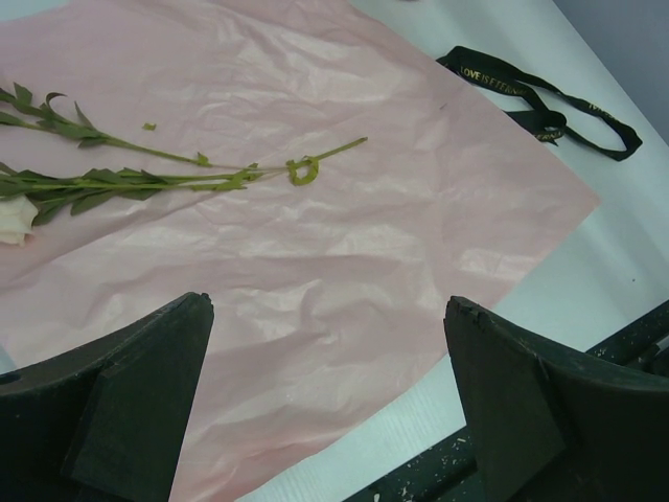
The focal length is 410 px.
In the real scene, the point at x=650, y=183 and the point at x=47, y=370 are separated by 76.1 centimetres, point to point.
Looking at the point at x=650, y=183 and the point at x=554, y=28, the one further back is the point at x=554, y=28.
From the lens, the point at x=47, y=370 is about 7.7 centimetres away.
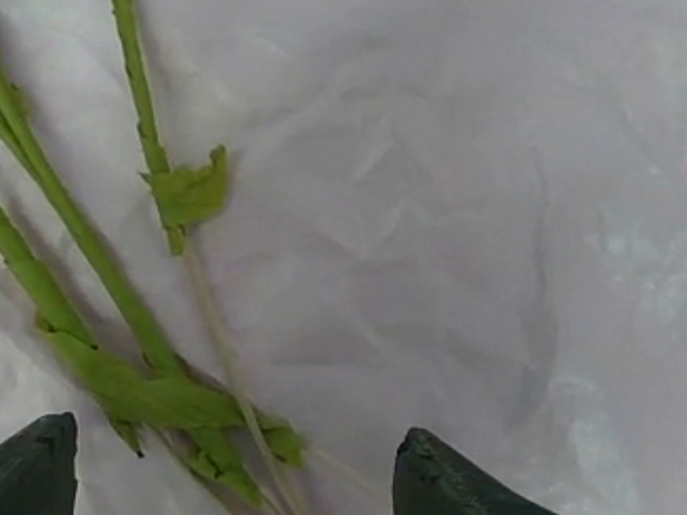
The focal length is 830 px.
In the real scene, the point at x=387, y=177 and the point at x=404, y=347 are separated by 3.1 centimetres, point to point.
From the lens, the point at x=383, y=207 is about 14.9 centimetres away.
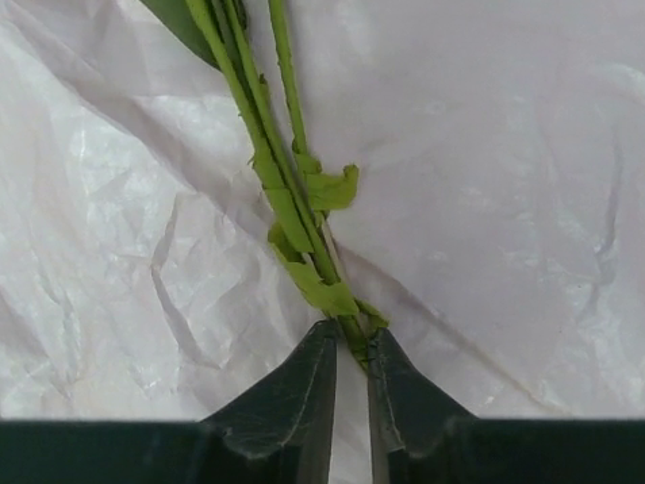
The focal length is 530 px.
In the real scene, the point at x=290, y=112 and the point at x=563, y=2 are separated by 7.5 centimetres, point to point.
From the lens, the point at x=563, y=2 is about 13.3 centimetres away.
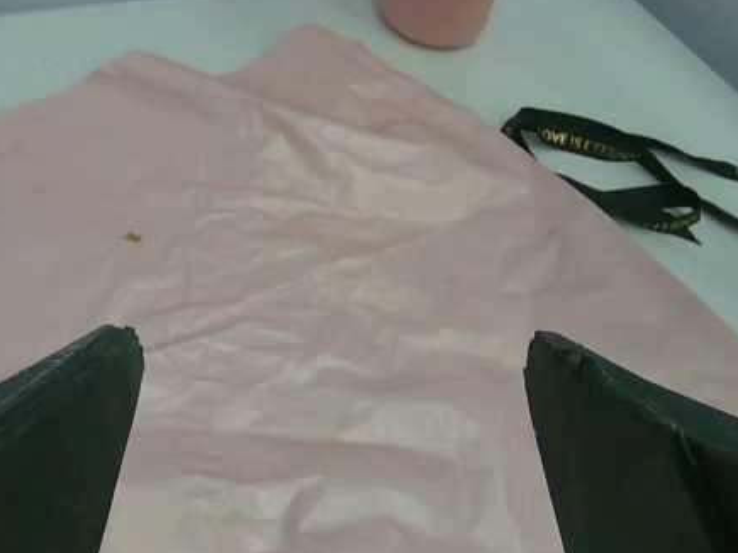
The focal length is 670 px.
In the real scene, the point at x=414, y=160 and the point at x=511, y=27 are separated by 30.5 centimetres, point to point.
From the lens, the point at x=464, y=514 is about 42.8 centimetres away.
